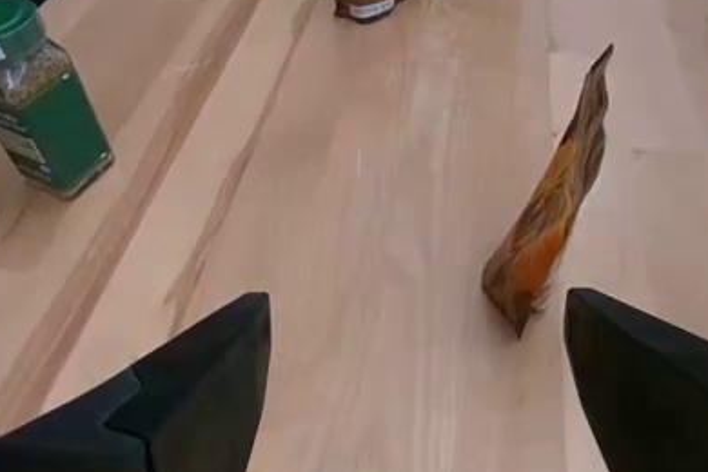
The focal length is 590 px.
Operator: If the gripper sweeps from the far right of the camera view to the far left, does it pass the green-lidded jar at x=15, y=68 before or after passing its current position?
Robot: after
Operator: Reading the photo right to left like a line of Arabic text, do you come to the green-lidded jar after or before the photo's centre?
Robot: after
